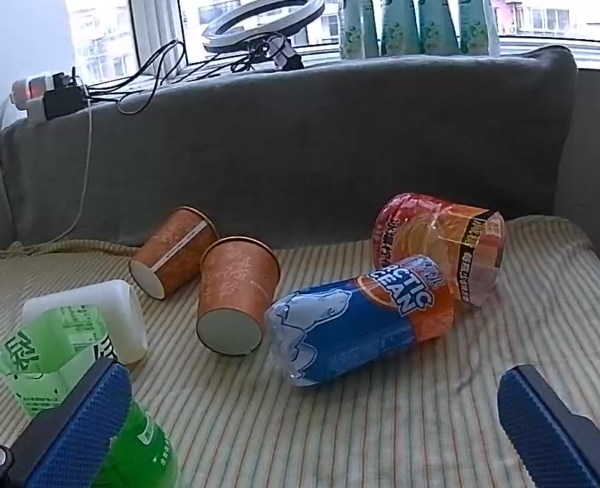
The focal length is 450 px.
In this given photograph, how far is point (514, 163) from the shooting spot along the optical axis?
48.4 cm

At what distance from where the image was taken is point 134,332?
33.4 cm

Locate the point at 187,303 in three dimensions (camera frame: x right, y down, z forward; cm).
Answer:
(-11.2, 5.9, 43.1)

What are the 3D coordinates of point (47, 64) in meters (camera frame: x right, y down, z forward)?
(-0.519, -0.364, 0.754)

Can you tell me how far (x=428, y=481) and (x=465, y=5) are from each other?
0.63m

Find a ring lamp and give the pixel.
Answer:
(265,17)

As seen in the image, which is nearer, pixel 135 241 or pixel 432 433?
pixel 432 433

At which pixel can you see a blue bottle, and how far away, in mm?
(358, 318), 286 mm

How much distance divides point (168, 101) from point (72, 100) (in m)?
0.18

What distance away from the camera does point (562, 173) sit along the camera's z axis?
1.568 feet

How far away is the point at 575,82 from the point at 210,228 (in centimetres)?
45.0

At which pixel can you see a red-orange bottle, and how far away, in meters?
[438,237], 0.336 meters

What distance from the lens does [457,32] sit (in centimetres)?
60.8

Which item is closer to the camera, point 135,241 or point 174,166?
point 174,166

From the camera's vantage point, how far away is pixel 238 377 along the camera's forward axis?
324 millimetres

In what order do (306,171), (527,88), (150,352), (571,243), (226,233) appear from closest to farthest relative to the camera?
(150,352), (571,243), (527,88), (306,171), (226,233)

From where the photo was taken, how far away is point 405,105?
0.49 m

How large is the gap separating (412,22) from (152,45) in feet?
2.97

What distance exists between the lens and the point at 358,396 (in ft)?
0.94

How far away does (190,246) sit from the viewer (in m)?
0.44
